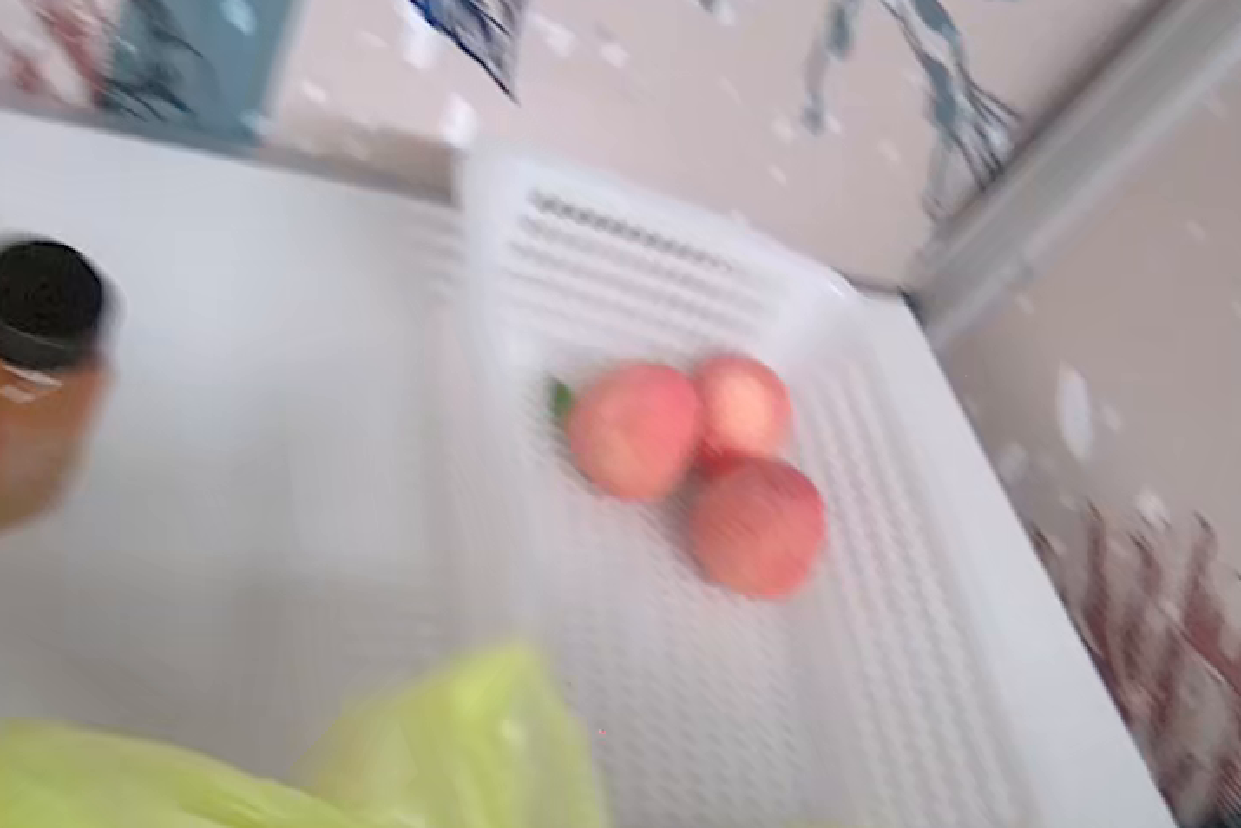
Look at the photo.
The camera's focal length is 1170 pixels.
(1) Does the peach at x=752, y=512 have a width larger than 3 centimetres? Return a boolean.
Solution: True
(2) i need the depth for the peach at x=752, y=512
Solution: The camera is 58.3 centimetres from the peach at x=752, y=512.
